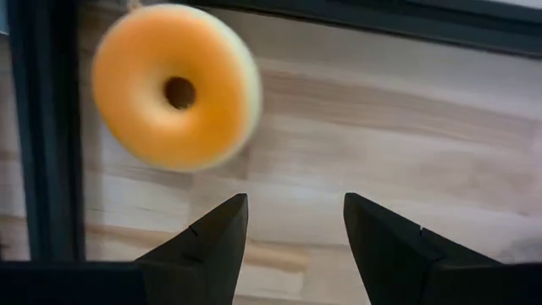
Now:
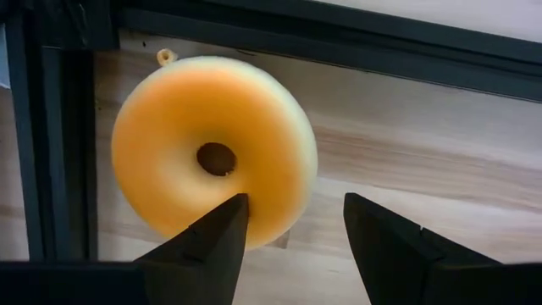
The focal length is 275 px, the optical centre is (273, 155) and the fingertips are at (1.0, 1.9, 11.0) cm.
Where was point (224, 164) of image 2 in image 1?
[187, 98]
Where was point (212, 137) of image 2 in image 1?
[177, 71]
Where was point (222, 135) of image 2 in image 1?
[184, 68]
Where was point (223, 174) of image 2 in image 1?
[186, 106]
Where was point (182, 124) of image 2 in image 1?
[151, 59]
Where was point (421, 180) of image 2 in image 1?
[358, 114]
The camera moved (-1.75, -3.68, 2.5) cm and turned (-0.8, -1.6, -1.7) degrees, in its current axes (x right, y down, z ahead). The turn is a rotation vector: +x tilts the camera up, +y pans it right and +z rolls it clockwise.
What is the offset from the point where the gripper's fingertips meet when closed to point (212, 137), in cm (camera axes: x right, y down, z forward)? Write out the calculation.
Match in image 1: (177, 71)
Lens distortion: small
Without the rotation = (177, 71) rotated by (0.8, 1.6, 1.7) degrees = (188, 65)
Disparity in y = 65 - 137 = -72 px
Pixels from centre = 65 - 155 = -90 px
Depth = (focal length * move down - pixels from centre * move ahead) / disparity = (275 * (-3.68) - (-90) * 2.5) / (-72) = (-1012 - (-225)) / (-72) = -787 / (-72) = 10.9 cm
Right of the camera = (x - centre x) * depth / focal length = (212 - 273) * 10.9 / 275 = -2.4 cm
Down from the camera = (y - centre y) * depth / focal length = (137 - 155) * 10.9 / 275 = -0.7 cm
Offset = (right, down, depth) - fingertips = (-2.4, -0.7, 10.9) - (1.0, 1.9, 11.0) = (-3.4, -2.6, -0.1) cm
Between the fingers? no
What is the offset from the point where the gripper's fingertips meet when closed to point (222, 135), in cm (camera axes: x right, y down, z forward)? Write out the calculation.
Match in image 1: (184, 68)
Lens distortion: small
Without the rotation = (184, 68) rotated by (0.8, 1.6, 1.7) degrees = (195, 62)
Disparity in y = 62 - 135 = -73 px
Pixels from centre = 62 - 155 = -93 px
Depth = (focal length * move down - pixels from centre * move ahead) / disparity = (275 * (-3.68) - (-93) * 2.5) / (-73) = (-1012 - (-232.5)) / (-73) = -779.5 / (-73) = 10.7 cm
Right of the camera = (x - centre x) * depth / focal length = (222 - 273) * 10.7 / 275 = -2.0 cm
Down from the camera = (y - centre y) * depth / focal length = (135 - 155) * 10.7 / 275 = -0.8 cm
Offset = (right, down, depth) - fingertips = (-2.0, -0.8, 10.7) - (1.0, 1.9, 11.0) = (-3.0, -2.7, -0.3) cm
Between the fingers? no
